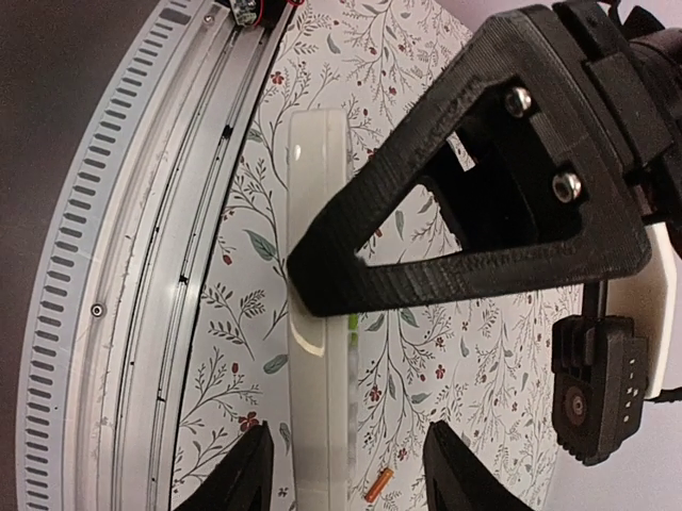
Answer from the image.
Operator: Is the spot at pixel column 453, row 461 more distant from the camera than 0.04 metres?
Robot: Yes
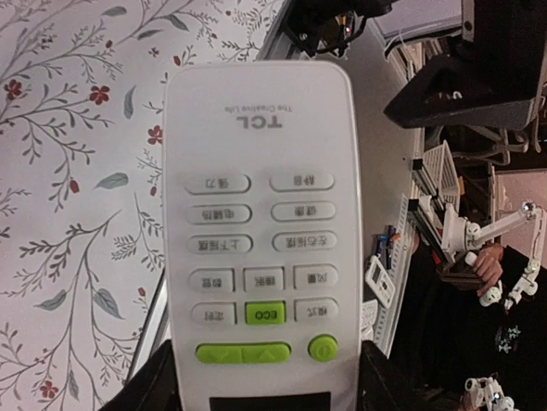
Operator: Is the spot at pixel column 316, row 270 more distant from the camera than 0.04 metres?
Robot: Yes
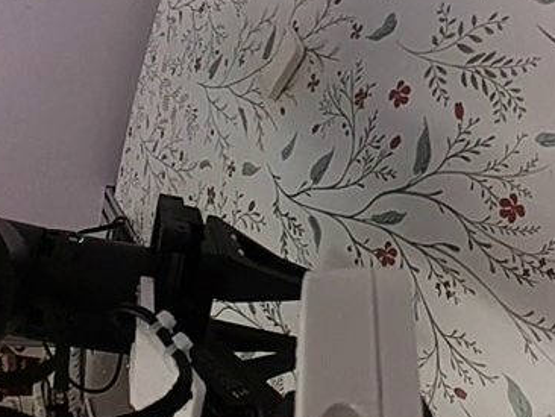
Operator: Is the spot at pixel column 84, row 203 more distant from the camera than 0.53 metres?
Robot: Yes
